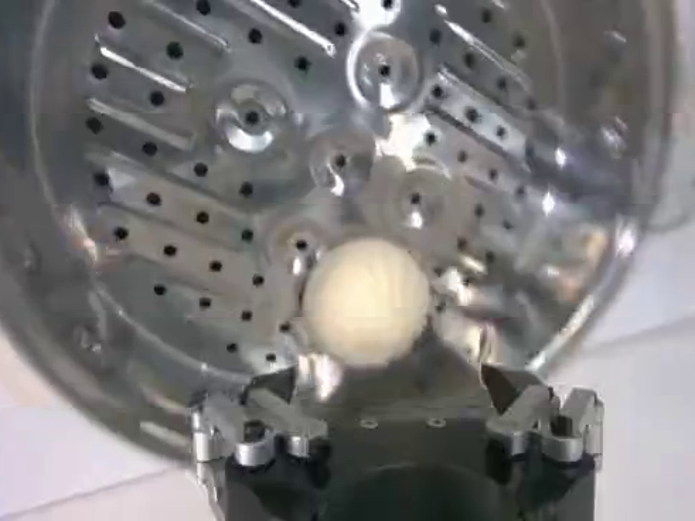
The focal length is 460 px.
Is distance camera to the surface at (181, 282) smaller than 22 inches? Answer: Yes
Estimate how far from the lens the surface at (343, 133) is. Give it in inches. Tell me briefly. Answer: The surface at (343, 133) is at a depth of 9.6 inches.
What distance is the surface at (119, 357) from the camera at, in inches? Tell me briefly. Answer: The z-distance from the camera to the surface at (119, 357) is 8.4 inches.
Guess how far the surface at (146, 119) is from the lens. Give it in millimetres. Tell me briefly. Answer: The z-distance from the camera to the surface at (146, 119) is 219 millimetres.
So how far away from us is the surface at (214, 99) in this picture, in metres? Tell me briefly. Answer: Looking through the camera, the surface at (214, 99) is about 0.223 metres away.
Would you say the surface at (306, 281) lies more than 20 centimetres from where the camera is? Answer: Yes
